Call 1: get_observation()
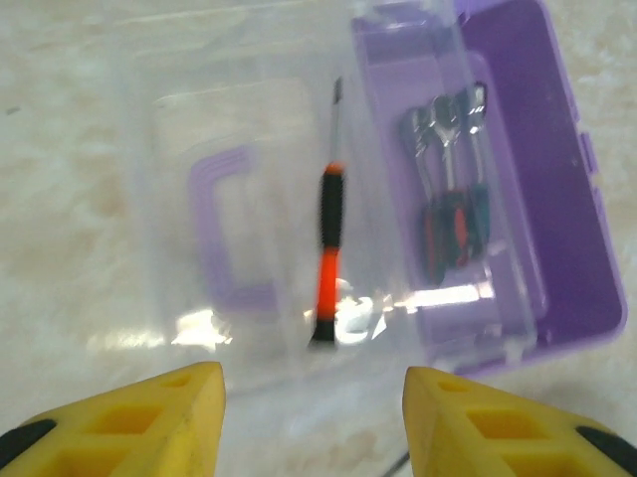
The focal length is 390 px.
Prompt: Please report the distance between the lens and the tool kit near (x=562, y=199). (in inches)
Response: 11.9

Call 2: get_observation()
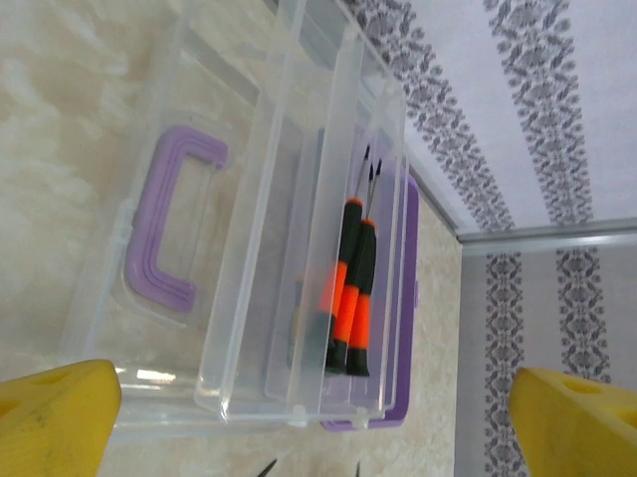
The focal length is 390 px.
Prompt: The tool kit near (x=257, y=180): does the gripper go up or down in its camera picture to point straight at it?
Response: up

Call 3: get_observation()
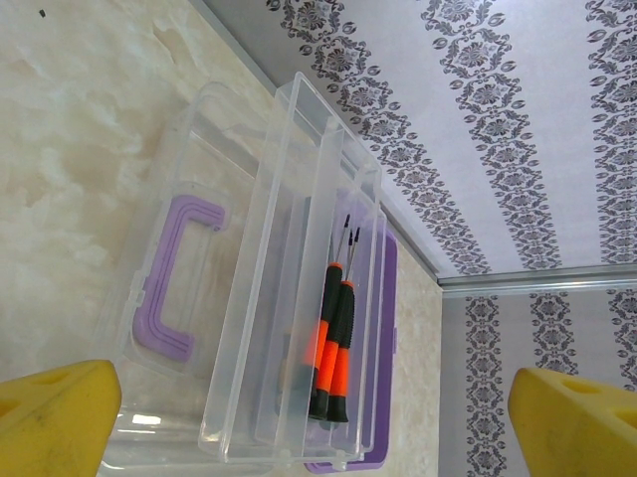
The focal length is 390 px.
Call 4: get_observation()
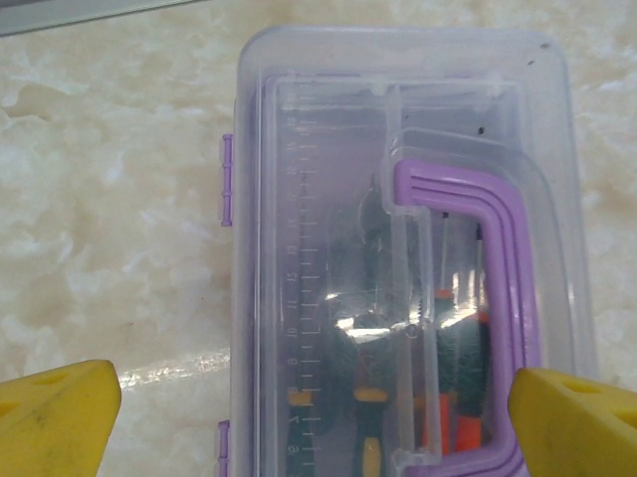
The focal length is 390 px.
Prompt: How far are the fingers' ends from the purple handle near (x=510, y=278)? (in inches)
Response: 3.8

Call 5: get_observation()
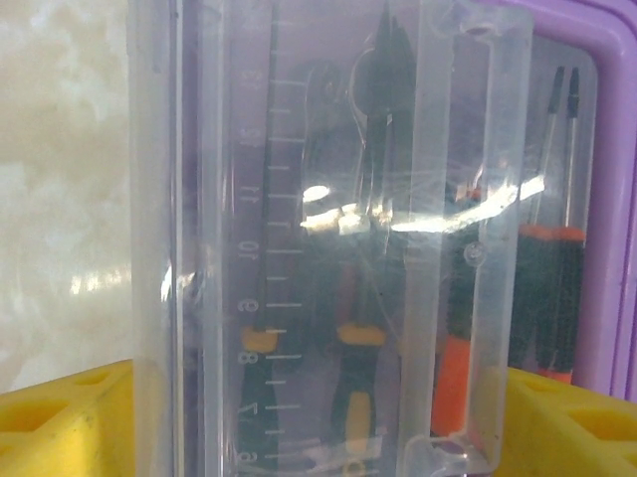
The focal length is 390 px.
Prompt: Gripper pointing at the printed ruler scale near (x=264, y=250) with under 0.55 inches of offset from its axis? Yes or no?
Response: No

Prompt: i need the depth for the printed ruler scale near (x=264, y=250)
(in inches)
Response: 3.8

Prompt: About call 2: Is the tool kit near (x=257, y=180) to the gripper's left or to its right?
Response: left

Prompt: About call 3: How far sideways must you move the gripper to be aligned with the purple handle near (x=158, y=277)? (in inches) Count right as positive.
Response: -4.6

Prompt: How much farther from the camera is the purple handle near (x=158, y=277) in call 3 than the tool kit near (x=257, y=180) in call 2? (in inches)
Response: 4.7

